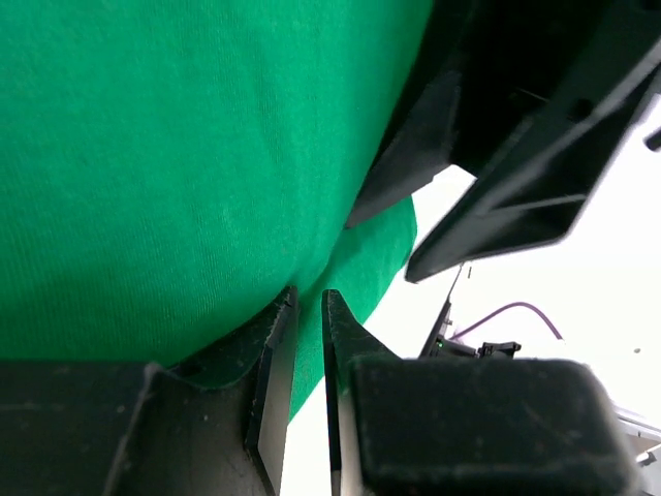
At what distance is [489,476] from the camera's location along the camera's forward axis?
29 mm

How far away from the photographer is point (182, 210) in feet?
0.314

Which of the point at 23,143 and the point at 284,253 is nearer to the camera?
the point at 23,143

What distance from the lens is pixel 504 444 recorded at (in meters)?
0.030

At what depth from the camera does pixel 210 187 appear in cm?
10.1

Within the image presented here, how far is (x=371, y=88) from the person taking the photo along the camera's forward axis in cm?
15.2

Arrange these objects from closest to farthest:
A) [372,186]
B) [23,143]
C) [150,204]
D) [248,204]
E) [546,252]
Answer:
[23,143], [150,204], [248,204], [372,186], [546,252]

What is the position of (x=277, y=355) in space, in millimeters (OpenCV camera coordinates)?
(-11, 25, 97)

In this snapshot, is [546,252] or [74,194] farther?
[546,252]

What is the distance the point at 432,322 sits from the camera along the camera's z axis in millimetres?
563

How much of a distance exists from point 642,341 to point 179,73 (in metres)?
0.924

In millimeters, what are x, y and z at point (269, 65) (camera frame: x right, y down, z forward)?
(-14, -49, 106)

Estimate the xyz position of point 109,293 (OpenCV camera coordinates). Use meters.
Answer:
(-0.046, 0.009, 0.087)

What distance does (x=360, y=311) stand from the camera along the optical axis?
0.628ft

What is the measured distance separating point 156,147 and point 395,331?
31.6 cm

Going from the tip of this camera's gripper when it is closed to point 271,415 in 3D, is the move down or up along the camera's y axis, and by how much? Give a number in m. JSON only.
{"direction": "down", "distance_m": 0.019}

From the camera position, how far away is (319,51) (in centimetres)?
12.3

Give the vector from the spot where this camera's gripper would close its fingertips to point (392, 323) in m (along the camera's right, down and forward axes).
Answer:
(0.067, 0.046, 0.205)

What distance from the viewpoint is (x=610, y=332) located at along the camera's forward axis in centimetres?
76.2

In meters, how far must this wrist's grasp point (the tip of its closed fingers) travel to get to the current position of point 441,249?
0.053

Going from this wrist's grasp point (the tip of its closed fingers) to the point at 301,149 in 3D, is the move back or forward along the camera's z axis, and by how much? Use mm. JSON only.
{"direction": "back", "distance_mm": 23}

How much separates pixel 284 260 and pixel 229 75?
5.9cm

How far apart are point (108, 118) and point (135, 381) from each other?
0.062 metres

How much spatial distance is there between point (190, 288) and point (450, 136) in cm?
14.5

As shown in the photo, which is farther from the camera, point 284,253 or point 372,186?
point 372,186

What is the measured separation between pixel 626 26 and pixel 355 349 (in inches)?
5.06

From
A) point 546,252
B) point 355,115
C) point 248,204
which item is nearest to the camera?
point 248,204
